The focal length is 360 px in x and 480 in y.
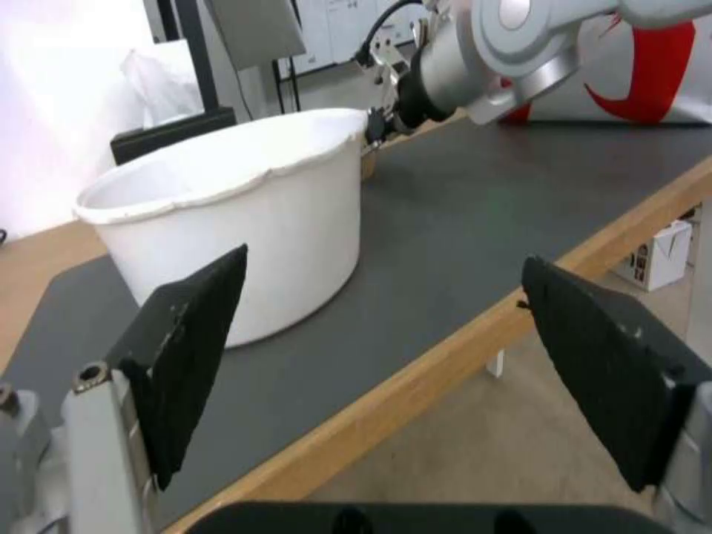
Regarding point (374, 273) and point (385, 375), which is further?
point (374, 273)

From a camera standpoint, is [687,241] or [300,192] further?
[687,241]

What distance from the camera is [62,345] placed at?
29.7 centimetres

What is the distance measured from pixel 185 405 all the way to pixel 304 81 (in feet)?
10.621

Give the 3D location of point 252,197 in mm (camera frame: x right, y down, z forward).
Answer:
(-59, -30, 209)

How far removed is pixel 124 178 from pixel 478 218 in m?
0.326

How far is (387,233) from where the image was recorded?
0.360 m

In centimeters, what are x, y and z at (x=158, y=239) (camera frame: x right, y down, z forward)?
(-11.6, -1.2, 21.2)

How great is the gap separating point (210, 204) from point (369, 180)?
0.317 meters

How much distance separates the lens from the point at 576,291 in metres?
0.094

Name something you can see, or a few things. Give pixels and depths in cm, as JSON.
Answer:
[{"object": "white bowl", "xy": [222, 214], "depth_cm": 20.8}]

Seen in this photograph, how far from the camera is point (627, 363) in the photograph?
7.8cm

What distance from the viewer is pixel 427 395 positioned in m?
0.223

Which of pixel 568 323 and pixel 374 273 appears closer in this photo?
pixel 568 323

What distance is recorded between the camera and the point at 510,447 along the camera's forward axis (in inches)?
40.62

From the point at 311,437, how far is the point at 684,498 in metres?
0.157

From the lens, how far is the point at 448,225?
34.7cm

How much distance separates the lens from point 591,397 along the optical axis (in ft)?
0.296
